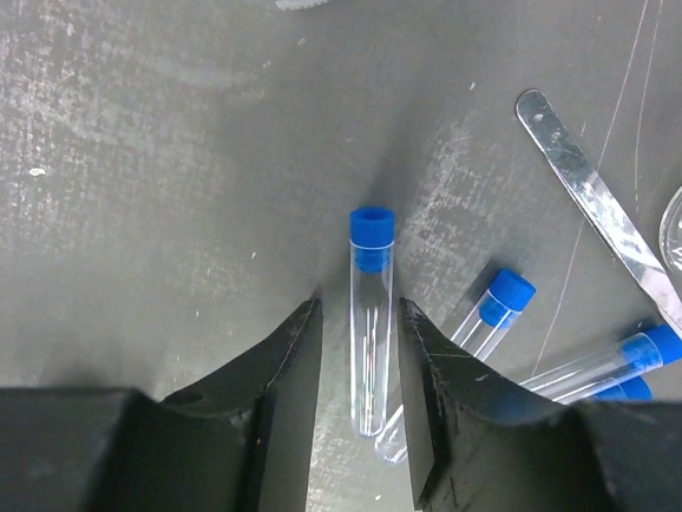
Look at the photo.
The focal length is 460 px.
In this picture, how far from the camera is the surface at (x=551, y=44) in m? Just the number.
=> 0.124
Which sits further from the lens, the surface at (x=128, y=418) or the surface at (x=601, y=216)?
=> surface at (x=601, y=216)
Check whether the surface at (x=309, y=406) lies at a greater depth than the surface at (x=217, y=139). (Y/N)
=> N
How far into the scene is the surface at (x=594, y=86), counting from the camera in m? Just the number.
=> 0.129
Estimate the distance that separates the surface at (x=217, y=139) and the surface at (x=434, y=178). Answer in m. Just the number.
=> 0.064
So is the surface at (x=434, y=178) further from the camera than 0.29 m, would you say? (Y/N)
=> N
